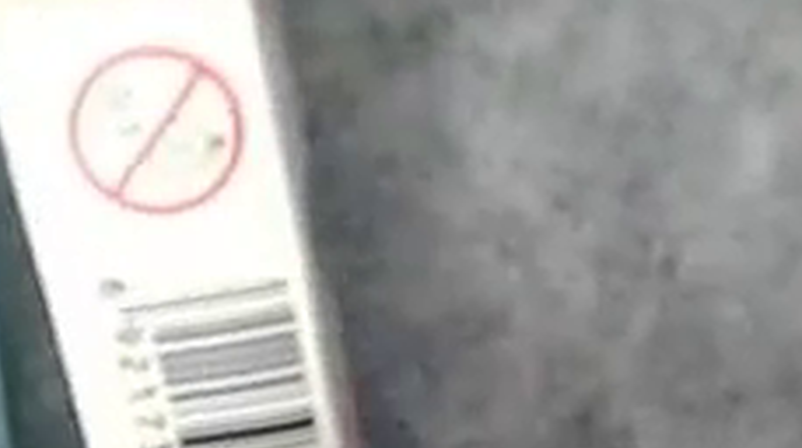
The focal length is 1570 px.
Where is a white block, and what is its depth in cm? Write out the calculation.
Location: (187, 372)
Opposite edges: (48, 311), (313, 259)
Size in pixels = sqrt((313 - 48)^2 + (311 - 259)^2) = 270 px
Physical size ≈ 1.7 cm
Depth = focal length * physical size / size in pixels = 1570 * 1.7 / 270 = 9.9 cm
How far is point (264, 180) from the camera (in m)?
0.09
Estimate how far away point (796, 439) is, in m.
0.12
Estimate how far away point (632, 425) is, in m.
0.12
